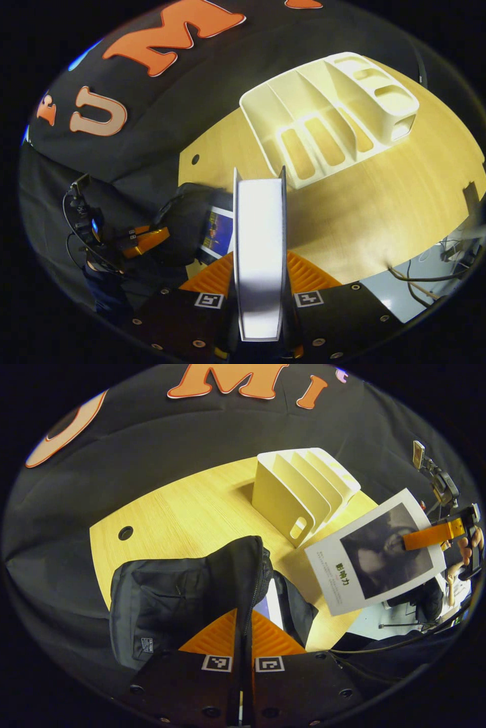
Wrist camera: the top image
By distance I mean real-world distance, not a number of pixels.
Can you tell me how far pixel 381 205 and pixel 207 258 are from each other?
51.5 centimetres

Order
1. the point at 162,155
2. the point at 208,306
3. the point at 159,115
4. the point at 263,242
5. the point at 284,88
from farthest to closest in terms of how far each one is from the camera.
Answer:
the point at 162,155 > the point at 159,115 > the point at 284,88 > the point at 263,242 > the point at 208,306

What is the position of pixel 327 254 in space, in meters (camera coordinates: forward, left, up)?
(0.290, -0.184, -0.183)

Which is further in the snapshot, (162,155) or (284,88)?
(162,155)

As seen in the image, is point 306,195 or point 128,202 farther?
point 128,202

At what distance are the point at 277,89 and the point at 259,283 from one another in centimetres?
42.5

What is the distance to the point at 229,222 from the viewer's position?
1.444ft

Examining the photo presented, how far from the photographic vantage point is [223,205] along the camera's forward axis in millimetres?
475

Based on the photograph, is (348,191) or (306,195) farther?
(306,195)

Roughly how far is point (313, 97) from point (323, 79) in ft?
0.222

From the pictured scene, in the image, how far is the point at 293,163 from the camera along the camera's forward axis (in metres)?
0.416

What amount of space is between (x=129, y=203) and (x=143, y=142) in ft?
1.600

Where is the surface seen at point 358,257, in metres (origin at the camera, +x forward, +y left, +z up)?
(0.243, -0.240, -0.181)

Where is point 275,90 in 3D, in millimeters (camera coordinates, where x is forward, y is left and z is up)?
(338, -75, 259)

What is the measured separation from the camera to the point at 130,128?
57.0cm

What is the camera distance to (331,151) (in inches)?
13.95

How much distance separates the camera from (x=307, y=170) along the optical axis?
0.383 m

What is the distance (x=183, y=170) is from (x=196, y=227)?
17.70 inches

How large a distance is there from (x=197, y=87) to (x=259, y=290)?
65.8cm

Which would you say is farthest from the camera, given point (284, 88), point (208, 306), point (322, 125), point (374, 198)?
point (322, 125)

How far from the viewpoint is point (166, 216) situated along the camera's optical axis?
0.358 m

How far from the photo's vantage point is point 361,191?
28.7 cm

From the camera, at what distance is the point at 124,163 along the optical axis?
783mm
